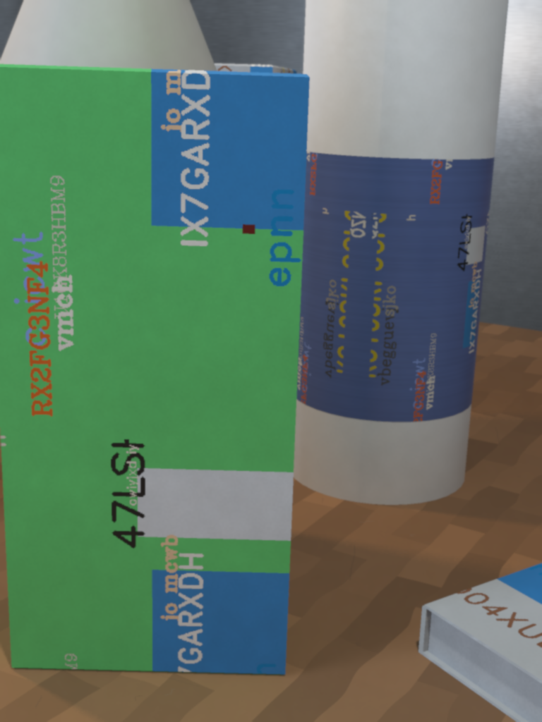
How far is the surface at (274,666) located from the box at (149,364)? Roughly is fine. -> 0.11 metres
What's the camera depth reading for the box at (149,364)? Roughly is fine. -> 0.27 metres
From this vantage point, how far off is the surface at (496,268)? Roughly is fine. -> 2.68 metres
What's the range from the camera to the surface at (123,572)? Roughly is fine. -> 0.29 metres
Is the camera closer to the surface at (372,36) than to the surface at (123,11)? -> no
